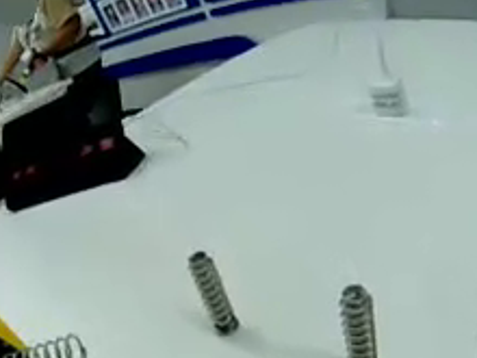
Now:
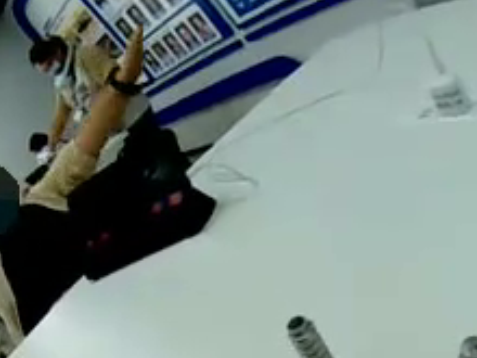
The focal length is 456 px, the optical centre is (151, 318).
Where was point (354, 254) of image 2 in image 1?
[264, 217]
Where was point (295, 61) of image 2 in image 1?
[252, 42]
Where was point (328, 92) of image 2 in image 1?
[275, 74]
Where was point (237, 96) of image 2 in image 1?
[189, 64]
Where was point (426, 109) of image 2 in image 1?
[363, 105]
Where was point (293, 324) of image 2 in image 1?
[195, 258]
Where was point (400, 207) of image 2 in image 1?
[316, 183]
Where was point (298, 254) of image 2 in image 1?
[212, 210]
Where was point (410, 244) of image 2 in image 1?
[319, 216]
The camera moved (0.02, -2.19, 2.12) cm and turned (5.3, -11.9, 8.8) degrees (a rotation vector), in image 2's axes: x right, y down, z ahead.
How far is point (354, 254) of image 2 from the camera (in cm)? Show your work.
Match in image 1: (264, 217)
Lens distortion: too large to triangulate
Estimated depth ≈ 32.9 cm
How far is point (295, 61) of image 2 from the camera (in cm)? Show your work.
Match in image 1: (252, 42)
Lens distortion: too large to triangulate
Estimated depth ≈ 234.5 cm
